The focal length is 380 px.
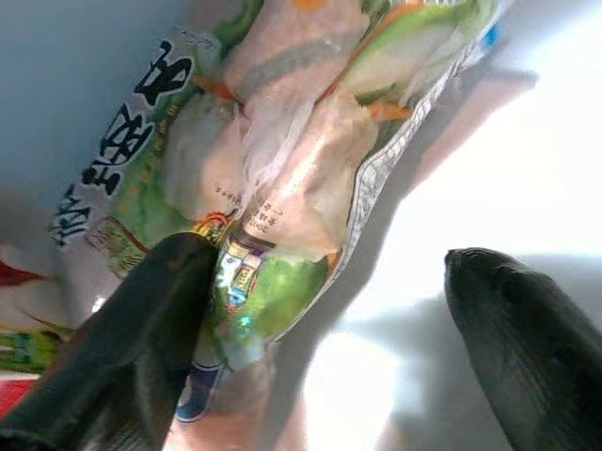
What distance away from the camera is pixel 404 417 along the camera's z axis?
9.8cm

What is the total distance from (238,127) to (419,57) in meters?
0.052

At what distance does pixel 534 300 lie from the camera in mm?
68

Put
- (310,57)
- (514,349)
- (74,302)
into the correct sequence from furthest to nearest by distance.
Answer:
(74,302) → (310,57) → (514,349)

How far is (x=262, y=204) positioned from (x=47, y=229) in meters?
0.105

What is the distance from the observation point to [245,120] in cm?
10.7

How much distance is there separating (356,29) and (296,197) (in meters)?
0.044

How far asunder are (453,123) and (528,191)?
0.109ft

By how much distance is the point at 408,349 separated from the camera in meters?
0.103

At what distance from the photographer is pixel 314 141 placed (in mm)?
81

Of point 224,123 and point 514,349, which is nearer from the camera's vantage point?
point 514,349

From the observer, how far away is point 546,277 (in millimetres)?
71

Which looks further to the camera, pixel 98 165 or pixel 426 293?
pixel 98 165

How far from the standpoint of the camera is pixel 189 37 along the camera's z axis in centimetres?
13.7

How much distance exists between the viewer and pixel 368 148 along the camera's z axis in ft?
0.287

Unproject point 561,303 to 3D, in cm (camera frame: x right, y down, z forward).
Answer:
(4.7, 1.5, 6.7)

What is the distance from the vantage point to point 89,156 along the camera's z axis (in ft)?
0.476

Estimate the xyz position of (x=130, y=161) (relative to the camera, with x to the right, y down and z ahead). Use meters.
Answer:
(-0.060, -0.021, 0.136)

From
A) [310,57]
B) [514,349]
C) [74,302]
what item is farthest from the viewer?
[74,302]

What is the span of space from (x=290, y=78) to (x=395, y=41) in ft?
0.088

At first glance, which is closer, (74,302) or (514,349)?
(514,349)

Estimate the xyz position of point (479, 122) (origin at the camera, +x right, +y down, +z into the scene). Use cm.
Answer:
(5.9, -3.2, 12.3)

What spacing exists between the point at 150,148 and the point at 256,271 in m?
0.075
